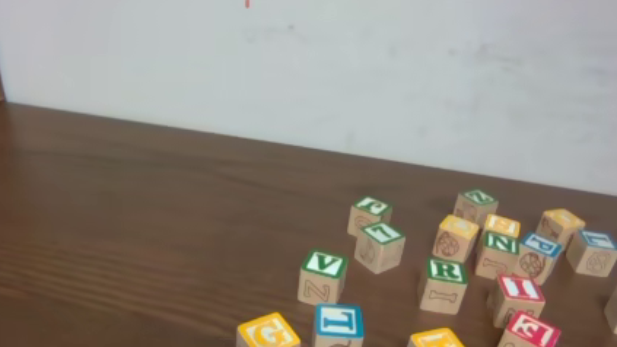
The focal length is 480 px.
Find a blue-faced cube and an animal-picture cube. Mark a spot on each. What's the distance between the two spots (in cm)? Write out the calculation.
Blue-faced cube: at (339, 318), depth ≈ 30.8 cm
Animal-picture cube: at (267, 338), depth ≈ 28.7 cm
Gap in the image plane ≈ 4.5 cm
Depth gap = 30.8 − 28.7 = 2.1 cm
Distance = √(gap in the image plane² + depth gap²) = √(4.5² + 2.1²) = 5.0 cm
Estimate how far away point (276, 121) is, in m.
0.620
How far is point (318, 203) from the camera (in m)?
0.499
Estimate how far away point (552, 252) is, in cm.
40.2
